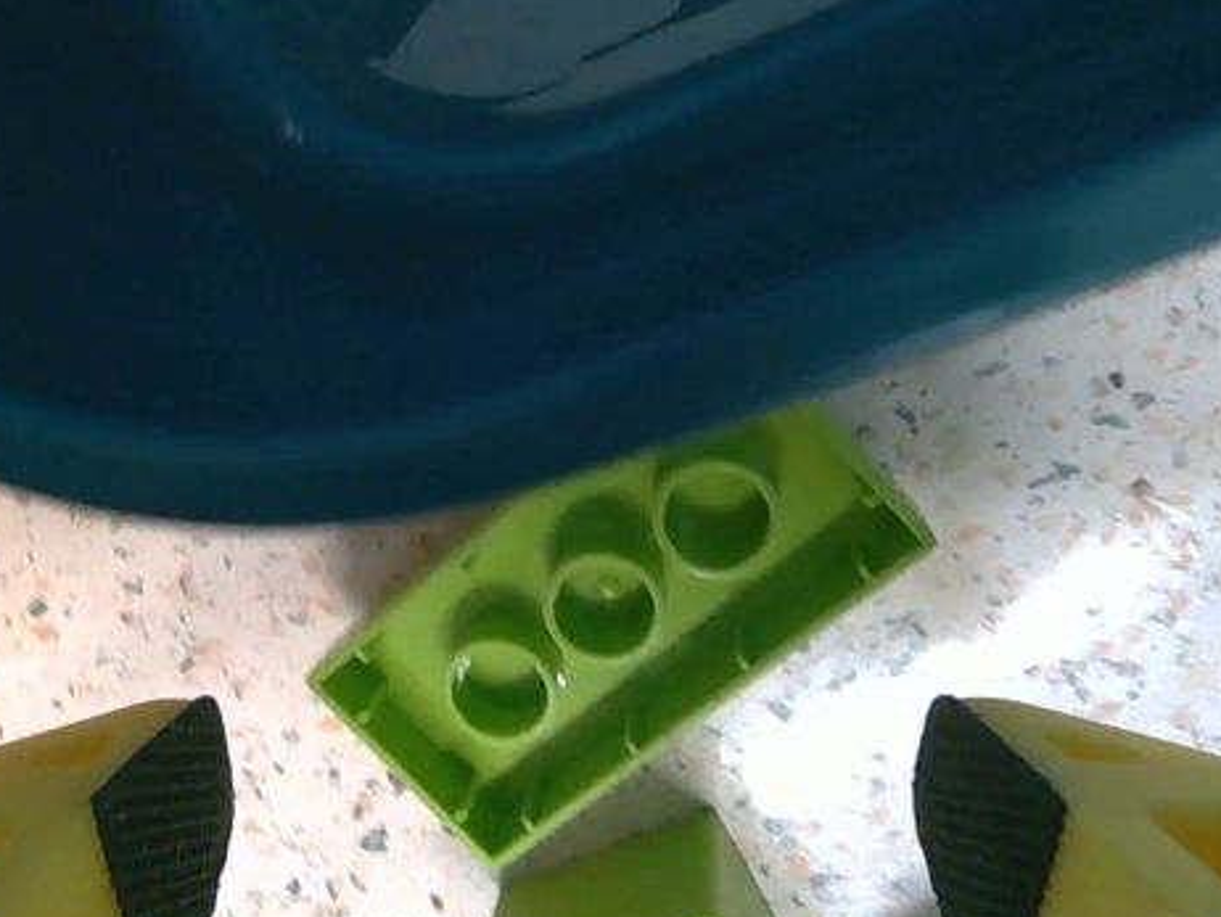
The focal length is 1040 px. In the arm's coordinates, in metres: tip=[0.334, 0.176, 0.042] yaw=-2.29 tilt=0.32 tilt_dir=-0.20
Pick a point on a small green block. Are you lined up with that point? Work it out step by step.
Small green block: pixel (635, 590)
Spot straight below the gripper: (603, 651)
Gap right in the picture ≈ 0.003 m
Gap up in the picture ≈ 0.007 m
Picture right, in the arm's axes = (cos(yaw), sin(yaw)) = (cos(-2.29), sin(-2.29)) = (-0.659, -0.752)
Picture up, in the arm's axes = (-sin(yaw), cos(yaw)) = (0.752, -0.659)
Move = gap right · picture right + gap up · picture up = 0.003 · (-0.659, -0.752) + 0.007 · (0.752, -0.659) = (0.003, -0.007) m
New position = tip + move = (0.334, 0.176) + (0.003, -0.007) = (0.337, 0.169) m
Length of the move = √(0.003² + (-0.007)²) = 0.008 m
Lined up (within 0.02 m)? 0.008 < 0.02, so yes
